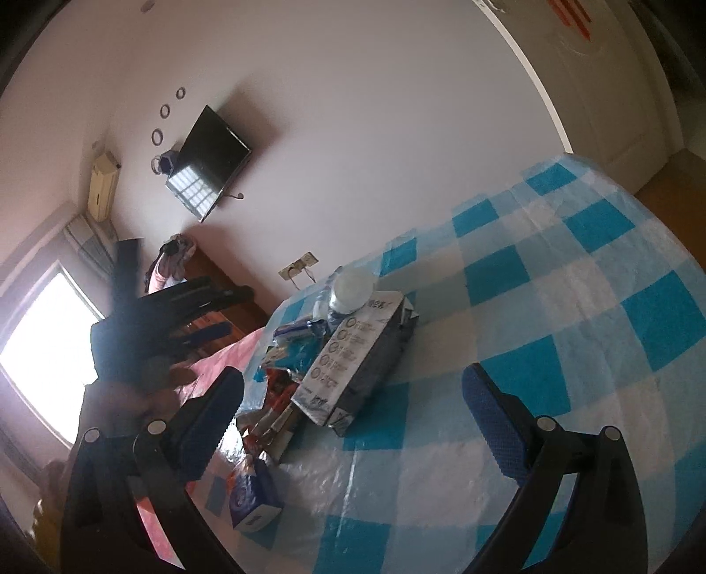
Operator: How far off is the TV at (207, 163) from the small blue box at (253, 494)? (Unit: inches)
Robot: 64.9
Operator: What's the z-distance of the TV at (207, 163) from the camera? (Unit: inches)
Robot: 50.8
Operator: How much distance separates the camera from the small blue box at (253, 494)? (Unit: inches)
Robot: 7.0
